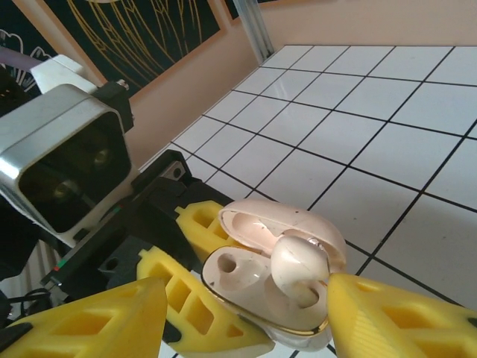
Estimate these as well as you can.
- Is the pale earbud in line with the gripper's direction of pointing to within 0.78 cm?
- Nope
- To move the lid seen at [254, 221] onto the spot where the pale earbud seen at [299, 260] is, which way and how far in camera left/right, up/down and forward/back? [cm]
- 1.3 cm right, 0.9 cm down, 2.5 cm back
